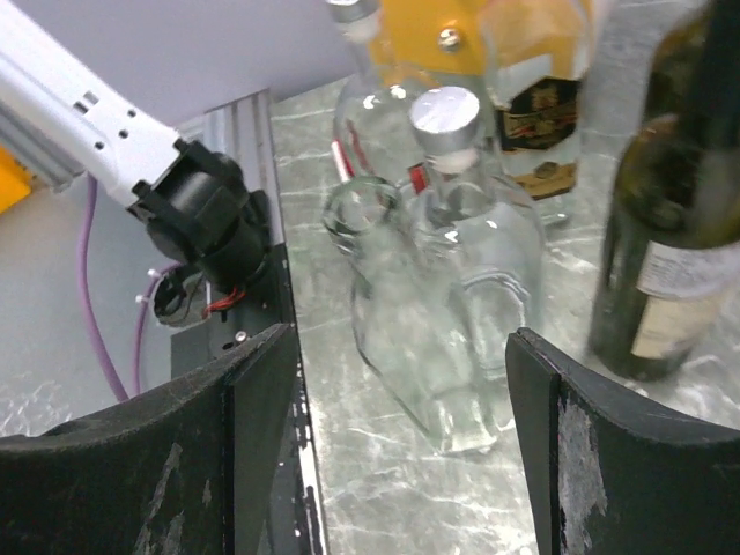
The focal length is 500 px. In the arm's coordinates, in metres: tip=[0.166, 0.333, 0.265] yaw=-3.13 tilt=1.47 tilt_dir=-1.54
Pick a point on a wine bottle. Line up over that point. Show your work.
Wine bottle: at (695, 187)
Spot straight below the gripper: (483, 501)
Offset right in the image ≈ 0.119 m
Offset up in the image ≈ 0.088 m
Image right, in the arm's axes = (cos(yaw), sin(yaw)) = (cos(-3.13), sin(-3.13)) = (-1.000, -0.012)
Image up, in the arm's axes = (-sin(yaw), cos(yaw)) = (0.012, -1.000)
Move = offset right * image right + offset up * image up = 0.119 * (-1.000, -0.012) + 0.088 * (0.012, -1.000) = (-0.118, -0.089) m
Target = tip + move = (0.166, 0.333) + (-0.118, -0.089) = (0.048, 0.244) m
Distance to move = sqrt((-0.118)^2 + (-0.089)^2) = 0.148 m
Already lined up (within 0.02 m)? 0.148 >= 0.02, so no
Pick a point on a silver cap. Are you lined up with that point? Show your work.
Silver cap: at (443, 112)
Spot straight below the gripper: (483, 501)
Offset right in the image ≈ 0.012 m, ignoring height (the point only appears left of the landing spot because of the viewpoint)
Offset up in the image ≈ 0.127 m
Image right, in the arm's axes = (cos(yaw), sin(yaw)) = (cos(-3.13), sin(-3.13)) = (-1.000, -0.012)
Image up, in the arm's axes = (-sin(yaw), cos(yaw)) = (0.012, -1.000)
Move = offset right * image right + offset up * image up = 0.012 * (-1.000, -0.012) + 0.127 * (0.012, -1.000) = (-0.010, -0.127) m
Target = tip + move = (0.166, 0.333) + (-0.010, -0.127) = (0.156, 0.206) m
Distance to move = sqrt((-0.010)^2 + (-0.127)^2) = 0.127 m
Lined up (within 0.02 m)? 0.127 >= 0.02, so no
